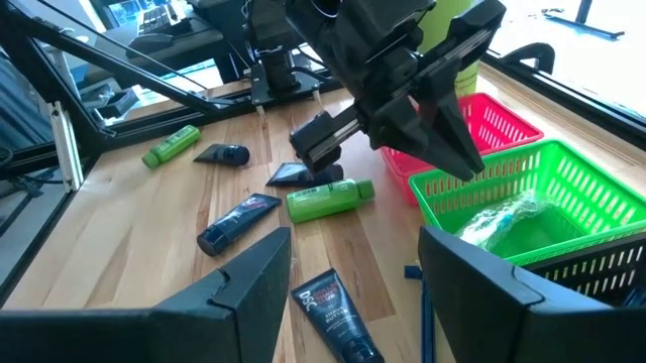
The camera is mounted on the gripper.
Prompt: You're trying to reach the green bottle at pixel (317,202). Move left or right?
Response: left

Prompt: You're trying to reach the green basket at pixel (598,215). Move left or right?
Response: right

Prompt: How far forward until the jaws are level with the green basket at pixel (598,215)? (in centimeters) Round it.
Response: 15

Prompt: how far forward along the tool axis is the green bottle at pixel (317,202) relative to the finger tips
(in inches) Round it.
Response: 9

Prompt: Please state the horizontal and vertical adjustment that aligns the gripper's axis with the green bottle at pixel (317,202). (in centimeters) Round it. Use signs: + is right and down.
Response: -2, 9

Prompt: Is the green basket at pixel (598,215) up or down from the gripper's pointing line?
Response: down

